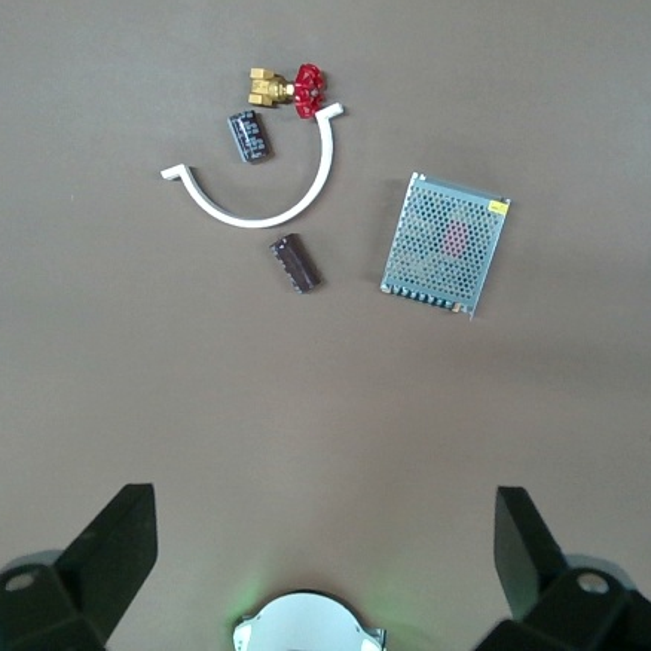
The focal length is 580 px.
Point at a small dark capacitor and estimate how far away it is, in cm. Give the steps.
Pixel: (250, 137)
Endpoints: (239, 113), (258, 160)
Span in pixels = sqrt((258 - 239)^2 + (160 - 113)^2) = 51 px
Physical span: about 4.9 cm
Depth = focal length * physical span / span in pixels = 580 * 4.9 / 51 = 55.7 cm
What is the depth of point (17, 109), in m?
0.611
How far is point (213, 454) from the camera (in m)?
0.688
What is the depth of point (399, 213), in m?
0.614
